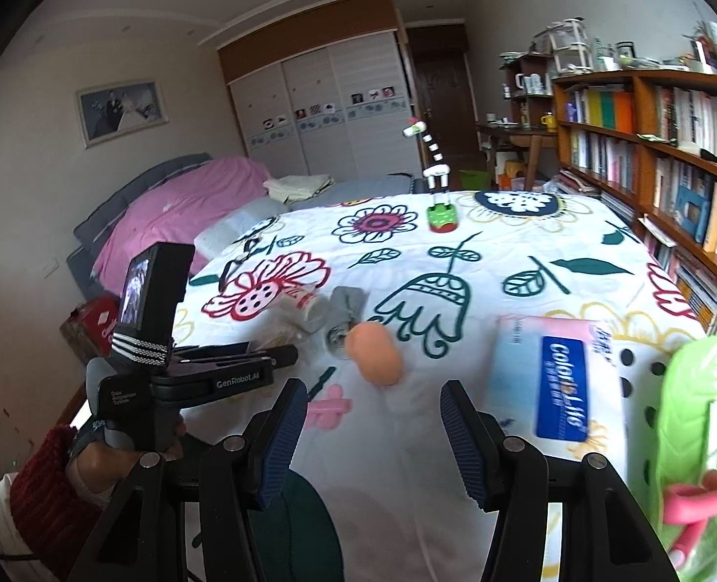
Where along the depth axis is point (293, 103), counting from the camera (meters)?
3.233
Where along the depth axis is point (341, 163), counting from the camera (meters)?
3.572
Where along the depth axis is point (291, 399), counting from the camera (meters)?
0.103
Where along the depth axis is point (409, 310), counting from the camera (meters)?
0.298
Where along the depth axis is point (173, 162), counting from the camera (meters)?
2.303
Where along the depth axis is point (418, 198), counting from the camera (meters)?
0.552
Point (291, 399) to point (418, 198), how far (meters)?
0.519
